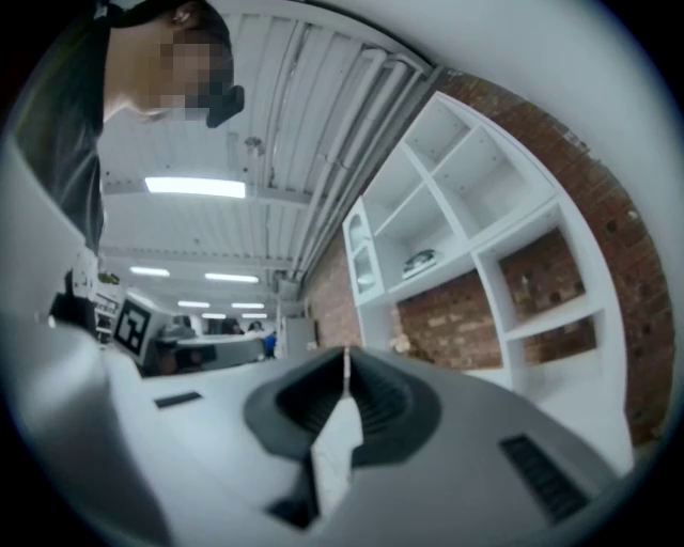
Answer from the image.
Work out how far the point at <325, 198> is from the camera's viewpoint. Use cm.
208.8
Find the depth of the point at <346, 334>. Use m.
1.770
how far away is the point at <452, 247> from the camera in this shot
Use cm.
67.0
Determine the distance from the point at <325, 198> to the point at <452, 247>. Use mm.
1835
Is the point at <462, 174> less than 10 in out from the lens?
No.
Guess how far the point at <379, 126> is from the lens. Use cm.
106.4
